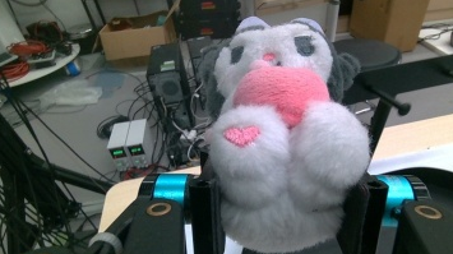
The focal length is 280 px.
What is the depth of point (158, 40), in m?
2.079
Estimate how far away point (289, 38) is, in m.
0.097
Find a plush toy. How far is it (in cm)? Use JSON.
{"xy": [289, 139], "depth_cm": 8.0}
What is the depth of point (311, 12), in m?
1.765
